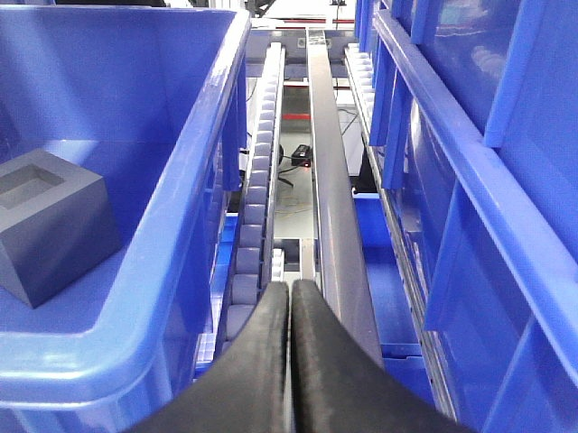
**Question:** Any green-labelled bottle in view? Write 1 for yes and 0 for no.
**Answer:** 0

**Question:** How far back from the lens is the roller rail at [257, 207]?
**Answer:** 50.1 centimeters.

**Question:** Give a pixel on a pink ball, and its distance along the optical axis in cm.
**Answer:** Not in frame.

